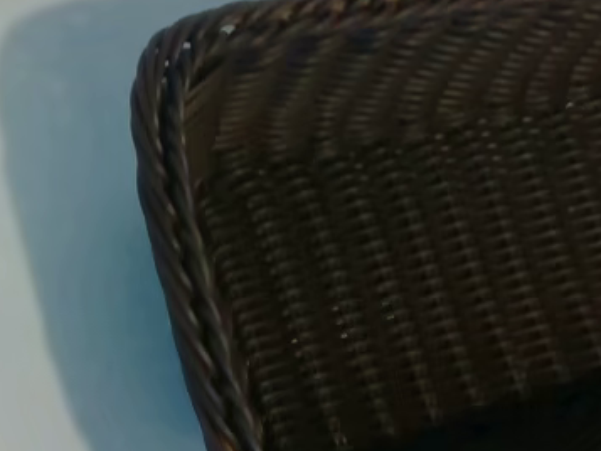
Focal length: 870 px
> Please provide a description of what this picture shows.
The picture shows a close view of part of a dark brown woven object, resembling a wicker basket, with a braided rim, against a pale surface on which a bluish shadow falls.
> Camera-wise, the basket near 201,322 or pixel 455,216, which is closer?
the basket near 201,322
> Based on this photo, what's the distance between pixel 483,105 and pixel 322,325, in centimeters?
about 8.7cm
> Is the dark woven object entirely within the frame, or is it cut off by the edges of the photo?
The dark woven object is cut off by the edges of the photo.
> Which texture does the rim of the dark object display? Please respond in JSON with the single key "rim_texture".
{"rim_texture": "braided"}
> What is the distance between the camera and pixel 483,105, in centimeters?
about 27.9cm
